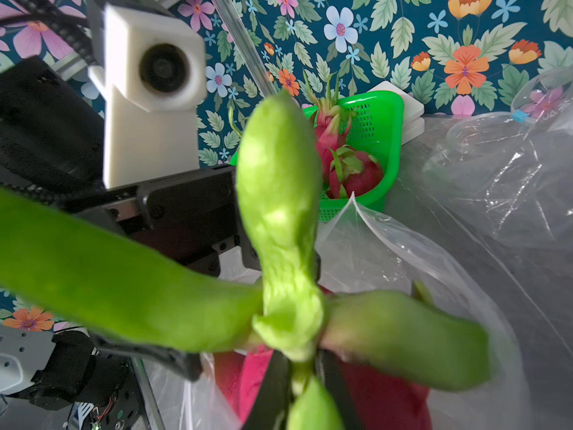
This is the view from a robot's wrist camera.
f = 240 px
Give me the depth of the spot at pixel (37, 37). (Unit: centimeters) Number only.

49.2

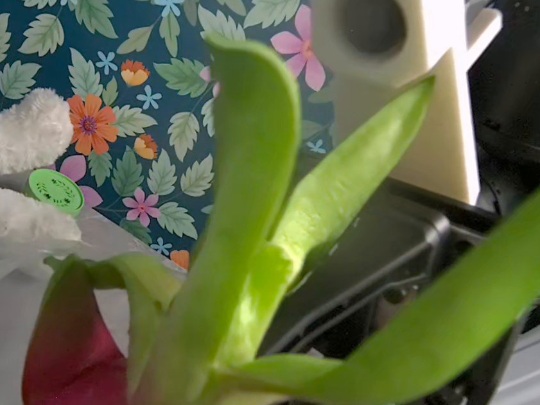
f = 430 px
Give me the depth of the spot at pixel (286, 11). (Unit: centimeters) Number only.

55.7

